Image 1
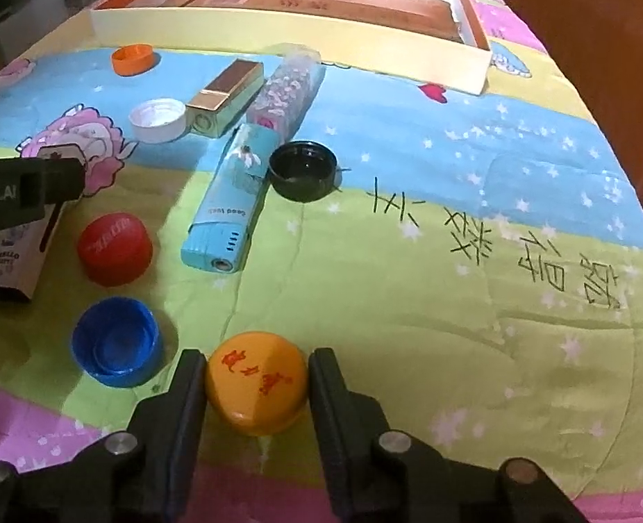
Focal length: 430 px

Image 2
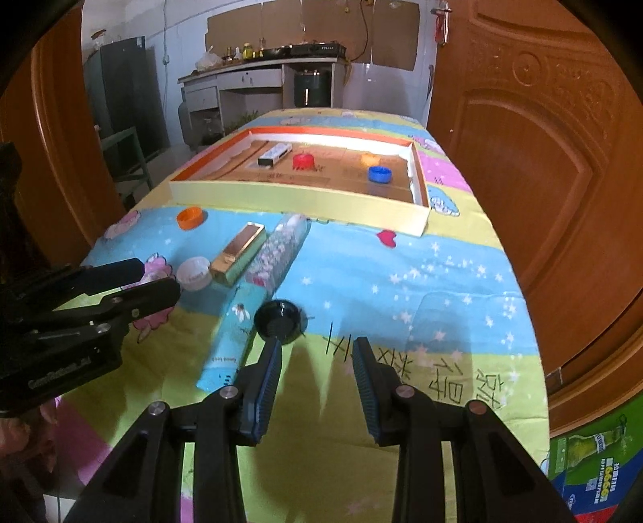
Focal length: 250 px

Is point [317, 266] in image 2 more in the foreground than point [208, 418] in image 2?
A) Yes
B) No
B) No
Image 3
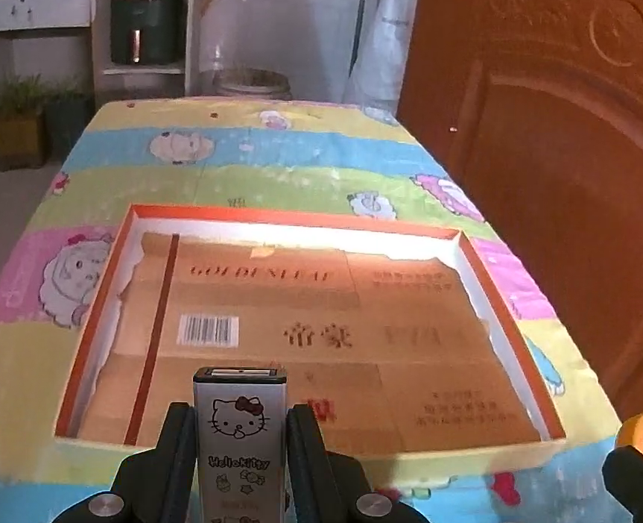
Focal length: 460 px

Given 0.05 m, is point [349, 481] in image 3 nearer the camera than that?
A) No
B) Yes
A) No
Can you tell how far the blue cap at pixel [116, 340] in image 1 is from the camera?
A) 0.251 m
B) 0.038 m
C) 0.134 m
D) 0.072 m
C) 0.134 m
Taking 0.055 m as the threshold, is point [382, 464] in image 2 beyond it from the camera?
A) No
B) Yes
B) Yes
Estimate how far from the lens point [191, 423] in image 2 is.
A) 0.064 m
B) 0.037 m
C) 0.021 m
A) 0.064 m
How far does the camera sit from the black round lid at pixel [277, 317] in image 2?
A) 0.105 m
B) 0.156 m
B) 0.156 m
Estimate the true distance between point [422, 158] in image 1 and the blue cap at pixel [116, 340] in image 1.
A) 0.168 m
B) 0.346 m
A) 0.168 m
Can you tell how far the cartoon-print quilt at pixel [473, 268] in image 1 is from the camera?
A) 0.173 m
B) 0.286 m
A) 0.173 m
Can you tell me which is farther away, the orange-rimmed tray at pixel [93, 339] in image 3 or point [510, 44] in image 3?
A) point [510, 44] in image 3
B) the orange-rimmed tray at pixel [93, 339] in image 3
A) point [510, 44] in image 3
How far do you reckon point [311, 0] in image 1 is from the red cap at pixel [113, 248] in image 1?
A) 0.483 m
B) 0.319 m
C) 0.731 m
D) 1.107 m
B) 0.319 m
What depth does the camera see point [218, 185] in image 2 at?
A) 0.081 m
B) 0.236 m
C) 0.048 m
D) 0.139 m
B) 0.236 m
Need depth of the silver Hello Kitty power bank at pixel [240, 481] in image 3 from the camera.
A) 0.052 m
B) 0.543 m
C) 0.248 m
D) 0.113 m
D) 0.113 m
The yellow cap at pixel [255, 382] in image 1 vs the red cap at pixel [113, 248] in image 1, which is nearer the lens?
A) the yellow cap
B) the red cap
A) the yellow cap
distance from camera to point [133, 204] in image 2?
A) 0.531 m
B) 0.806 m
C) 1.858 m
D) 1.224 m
D) 1.224 m
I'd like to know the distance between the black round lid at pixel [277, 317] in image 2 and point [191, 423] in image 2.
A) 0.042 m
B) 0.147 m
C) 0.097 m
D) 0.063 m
C) 0.097 m
